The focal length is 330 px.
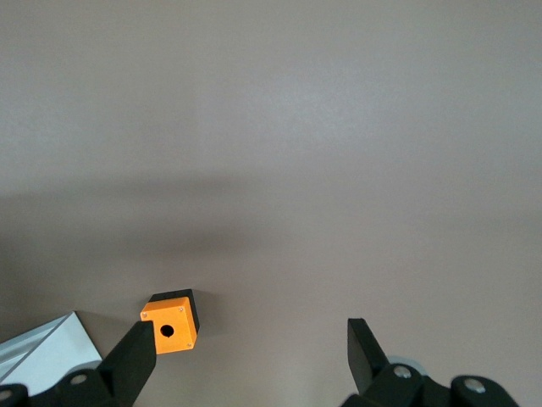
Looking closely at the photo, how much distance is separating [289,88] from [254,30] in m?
0.101

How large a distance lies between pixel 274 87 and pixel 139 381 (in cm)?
47.0

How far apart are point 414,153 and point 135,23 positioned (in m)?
0.488

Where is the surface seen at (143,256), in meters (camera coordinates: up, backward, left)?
(-0.089, -0.564, 0.223)

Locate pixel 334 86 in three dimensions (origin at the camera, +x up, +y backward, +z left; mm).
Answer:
(190, -522, -99)

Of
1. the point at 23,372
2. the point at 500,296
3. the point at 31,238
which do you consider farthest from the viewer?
the point at 500,296

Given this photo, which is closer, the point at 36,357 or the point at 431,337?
the point at 36,357

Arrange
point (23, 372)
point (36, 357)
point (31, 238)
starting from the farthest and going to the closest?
1. point (31, 238)
2. point (36, 357)
3. point (23, 372)

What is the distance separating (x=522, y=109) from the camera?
54.1cm

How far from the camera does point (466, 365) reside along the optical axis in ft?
2.073

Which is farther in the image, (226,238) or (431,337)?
(431,337)

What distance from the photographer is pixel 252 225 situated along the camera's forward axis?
1.840 ft

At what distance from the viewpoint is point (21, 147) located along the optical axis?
1.708 feet

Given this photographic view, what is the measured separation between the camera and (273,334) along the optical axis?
60.2cm

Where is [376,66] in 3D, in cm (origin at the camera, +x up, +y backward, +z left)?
(22.0, -51.9, -16.5)

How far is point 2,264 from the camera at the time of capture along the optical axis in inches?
21.90

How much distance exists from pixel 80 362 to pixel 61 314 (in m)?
0.099

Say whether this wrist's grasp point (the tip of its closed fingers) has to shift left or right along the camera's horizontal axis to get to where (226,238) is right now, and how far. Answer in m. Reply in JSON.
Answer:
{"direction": "left", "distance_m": 0.069}

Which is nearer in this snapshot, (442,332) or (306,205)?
(306,205)

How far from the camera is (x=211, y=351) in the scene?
60.4cm

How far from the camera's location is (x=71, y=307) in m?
0.576

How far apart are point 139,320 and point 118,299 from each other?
51 mm

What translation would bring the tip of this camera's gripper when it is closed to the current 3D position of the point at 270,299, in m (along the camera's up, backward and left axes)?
(-0.111, -0.425, -0.007)

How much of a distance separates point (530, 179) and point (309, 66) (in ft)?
1.411

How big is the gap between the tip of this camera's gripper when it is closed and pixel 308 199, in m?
0.405

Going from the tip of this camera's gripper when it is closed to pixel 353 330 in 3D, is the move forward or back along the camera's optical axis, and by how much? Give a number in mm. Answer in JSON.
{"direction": "back", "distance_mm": 20}

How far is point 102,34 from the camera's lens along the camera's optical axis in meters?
0.494
